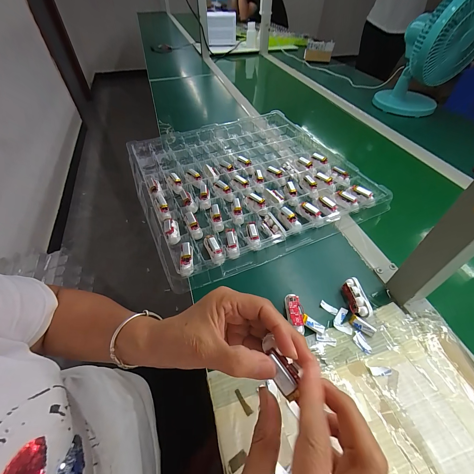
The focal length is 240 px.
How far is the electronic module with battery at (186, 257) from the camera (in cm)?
40.3
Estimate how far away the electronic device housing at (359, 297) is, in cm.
36.1
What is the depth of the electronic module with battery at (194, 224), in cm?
45.3
